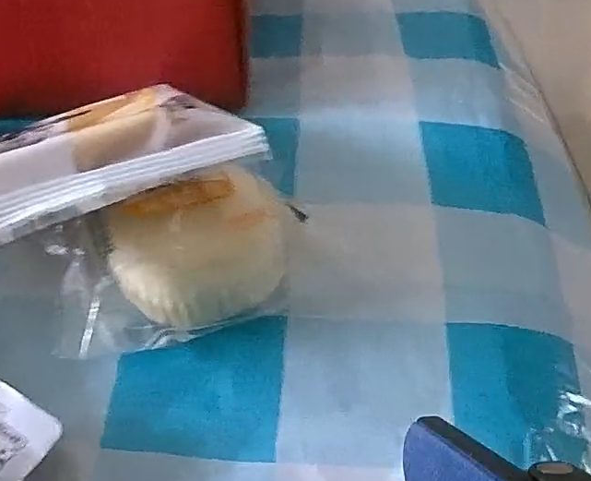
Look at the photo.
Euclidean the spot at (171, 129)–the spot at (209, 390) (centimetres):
8.3
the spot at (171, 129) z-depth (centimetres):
18.9
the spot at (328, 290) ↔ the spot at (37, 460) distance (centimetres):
11.5
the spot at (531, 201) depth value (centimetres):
28.2
